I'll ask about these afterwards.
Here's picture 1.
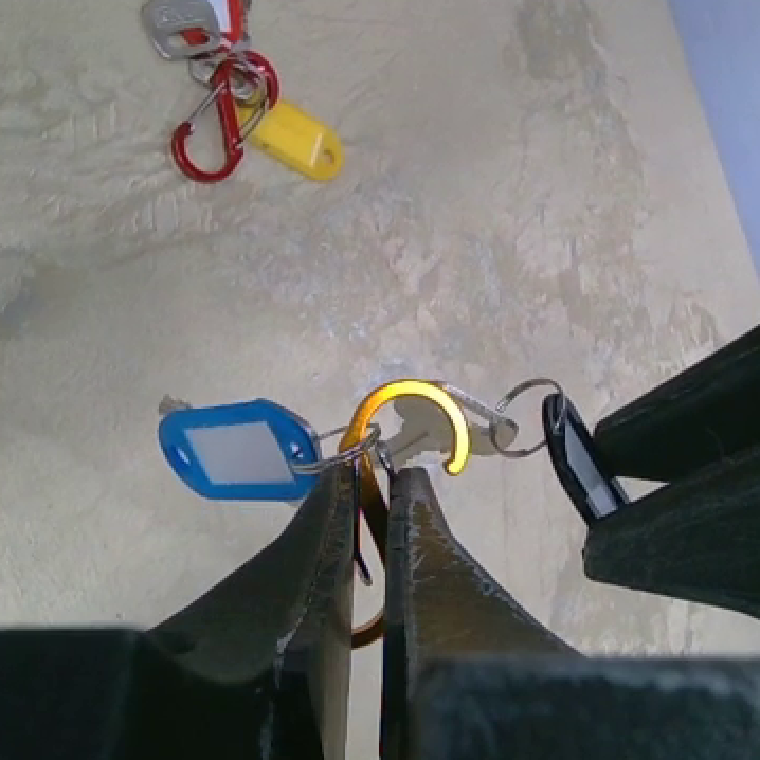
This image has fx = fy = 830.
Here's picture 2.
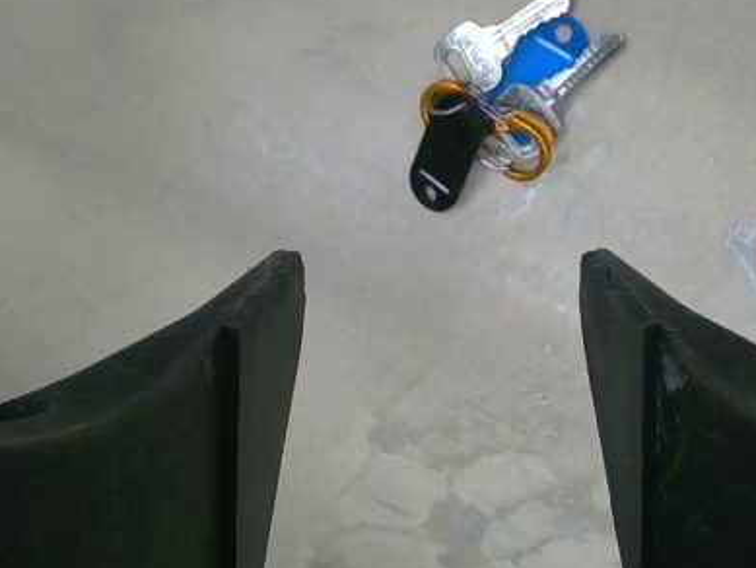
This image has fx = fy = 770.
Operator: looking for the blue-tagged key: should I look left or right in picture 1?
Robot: left
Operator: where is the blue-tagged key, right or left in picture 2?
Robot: right
